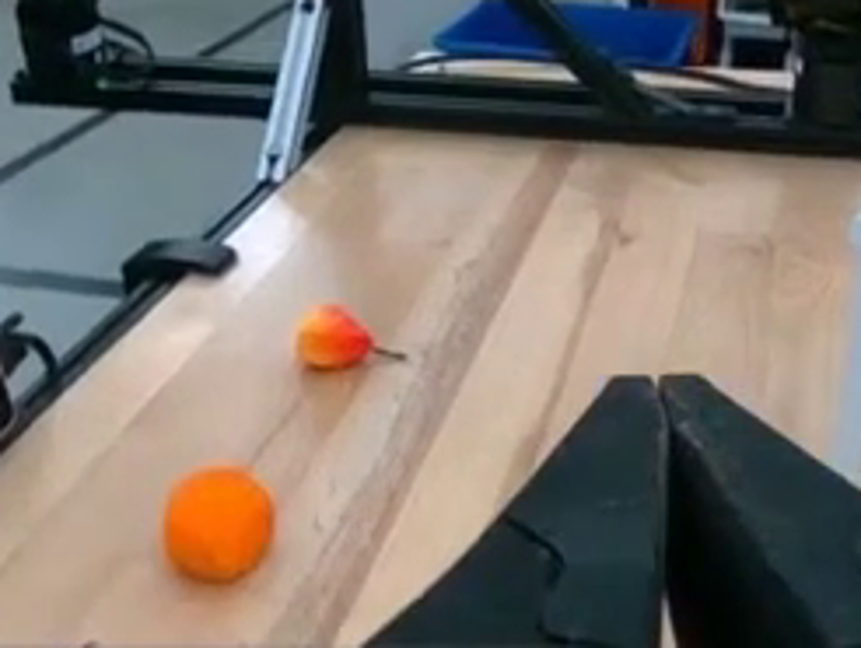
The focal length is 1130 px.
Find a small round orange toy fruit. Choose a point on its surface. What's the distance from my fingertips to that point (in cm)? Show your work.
Where the fingertips would meet: at (650, 417), depth ~ 10.9 cm
Small round orange toy fruit: at (222, 502), depth ~ 41.9 cm
Ahead = object depth - fingertip depth = 41.9 - 10.9 = 31.0 cm
Right of the fingertips ~ -12.9 cm
Down from the fingertips ~ 8.5 cm
Total distance = sqrt(ahead**2 + right**2 + down**2) = sqrt(31.0**2 + (-12.9)**2 + 8.5**2) = 34.6 cm
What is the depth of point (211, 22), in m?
3.708
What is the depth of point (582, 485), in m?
0.080
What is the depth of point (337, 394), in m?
0.530
